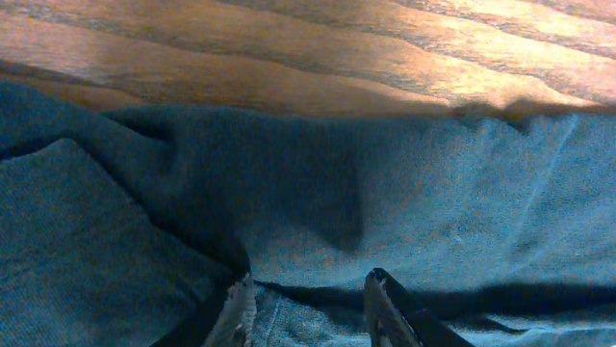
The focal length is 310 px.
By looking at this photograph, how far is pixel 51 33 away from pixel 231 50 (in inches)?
1.82

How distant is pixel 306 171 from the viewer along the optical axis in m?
0.107

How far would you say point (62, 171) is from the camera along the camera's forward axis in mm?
83

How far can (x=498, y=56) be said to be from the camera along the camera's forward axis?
0.386 ft

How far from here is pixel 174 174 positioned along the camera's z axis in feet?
0.309

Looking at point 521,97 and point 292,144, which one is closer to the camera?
point 292,144

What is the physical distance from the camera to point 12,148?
0.081 m

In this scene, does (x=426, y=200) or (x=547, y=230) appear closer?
(x=426, y=200)

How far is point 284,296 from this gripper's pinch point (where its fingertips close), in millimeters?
29

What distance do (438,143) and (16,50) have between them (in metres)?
0.132

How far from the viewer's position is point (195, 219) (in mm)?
99

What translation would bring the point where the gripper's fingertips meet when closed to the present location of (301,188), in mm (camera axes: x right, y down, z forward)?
(-2, -29, 12)

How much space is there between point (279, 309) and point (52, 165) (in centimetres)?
8.5

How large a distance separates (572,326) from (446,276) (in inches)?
3.48

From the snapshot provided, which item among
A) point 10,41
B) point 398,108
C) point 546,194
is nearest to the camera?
point 10,41

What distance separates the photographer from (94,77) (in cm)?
8.7

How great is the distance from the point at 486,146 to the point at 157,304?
5.22 inches

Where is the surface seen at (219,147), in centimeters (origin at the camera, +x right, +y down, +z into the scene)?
(-2.8, -0.8, 9.6)

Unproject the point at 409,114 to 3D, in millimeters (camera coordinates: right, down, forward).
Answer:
(36, -22, 114)

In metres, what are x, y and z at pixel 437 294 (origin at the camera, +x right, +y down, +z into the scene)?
(0.058, 0.055, 0.142)

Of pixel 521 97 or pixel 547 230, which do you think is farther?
pixel 547 230

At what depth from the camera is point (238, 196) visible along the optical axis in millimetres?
100

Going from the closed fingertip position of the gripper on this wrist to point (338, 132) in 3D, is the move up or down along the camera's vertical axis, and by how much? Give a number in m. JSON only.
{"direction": "up", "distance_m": 0.048}

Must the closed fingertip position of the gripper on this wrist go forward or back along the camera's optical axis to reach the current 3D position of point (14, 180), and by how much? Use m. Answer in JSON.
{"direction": "back", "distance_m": 0.017}

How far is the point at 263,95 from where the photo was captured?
100 millimetres

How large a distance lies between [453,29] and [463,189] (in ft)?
0.202

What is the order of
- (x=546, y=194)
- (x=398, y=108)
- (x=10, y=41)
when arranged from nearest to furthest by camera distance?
(x=10, y=41) < (x=398, y=108) < (x=546, y=194)
